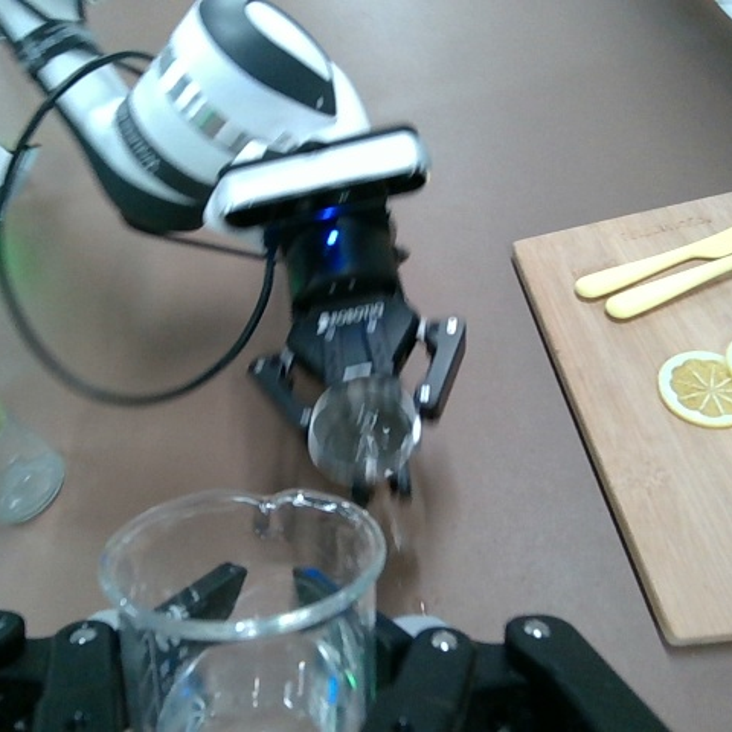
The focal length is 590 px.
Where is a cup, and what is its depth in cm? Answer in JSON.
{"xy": [241, 593], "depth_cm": 14.2}
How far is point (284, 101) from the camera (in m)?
0.318
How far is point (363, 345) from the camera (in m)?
0.288
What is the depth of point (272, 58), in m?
0.310
